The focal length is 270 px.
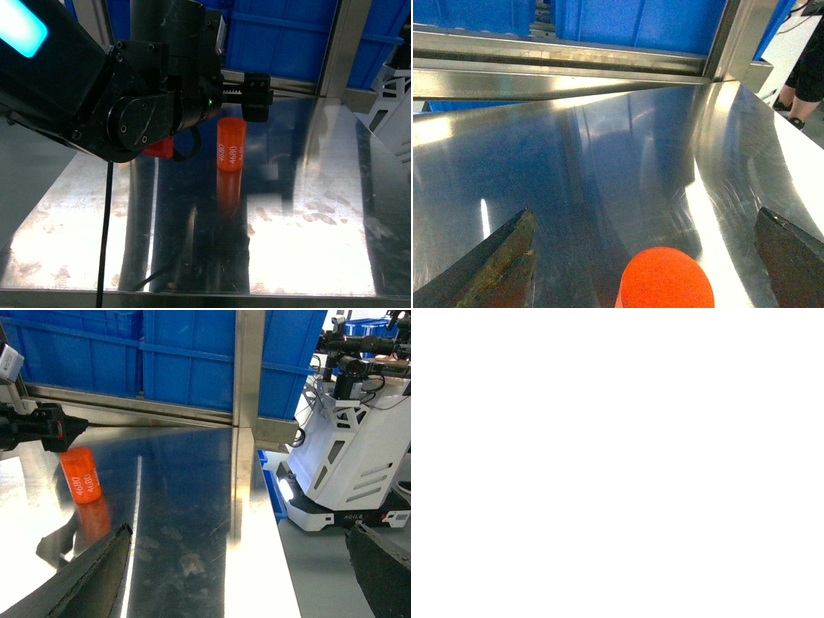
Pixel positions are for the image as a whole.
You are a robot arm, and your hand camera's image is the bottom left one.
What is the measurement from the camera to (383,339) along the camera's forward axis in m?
0.969

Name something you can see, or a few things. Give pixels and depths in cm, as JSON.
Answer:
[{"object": "capacitor", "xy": [82, 480], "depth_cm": 43.3}]

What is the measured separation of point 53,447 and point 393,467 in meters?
1.492

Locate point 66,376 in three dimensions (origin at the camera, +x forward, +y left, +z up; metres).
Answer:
(0.834, 0.423, 0.264)

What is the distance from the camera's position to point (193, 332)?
709mm

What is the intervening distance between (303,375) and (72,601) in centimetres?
79.0

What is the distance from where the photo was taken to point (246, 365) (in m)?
0.659

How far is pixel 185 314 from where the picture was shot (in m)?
0.690

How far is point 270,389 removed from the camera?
77.2cm

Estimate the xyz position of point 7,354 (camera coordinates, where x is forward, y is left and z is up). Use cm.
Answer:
(31.9, 22.7, 12.6)

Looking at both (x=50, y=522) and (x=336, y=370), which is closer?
(x=50, y=522)

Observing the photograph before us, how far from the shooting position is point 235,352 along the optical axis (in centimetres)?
65.4

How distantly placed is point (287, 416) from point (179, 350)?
35.9 centimetres

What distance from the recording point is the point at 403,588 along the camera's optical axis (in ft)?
0.232

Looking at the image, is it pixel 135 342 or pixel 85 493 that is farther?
pixel 135 342

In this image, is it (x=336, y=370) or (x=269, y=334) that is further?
(x=336, y=370)

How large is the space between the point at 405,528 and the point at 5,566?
1903 mm

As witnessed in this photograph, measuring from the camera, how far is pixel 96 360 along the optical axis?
2.647 ft
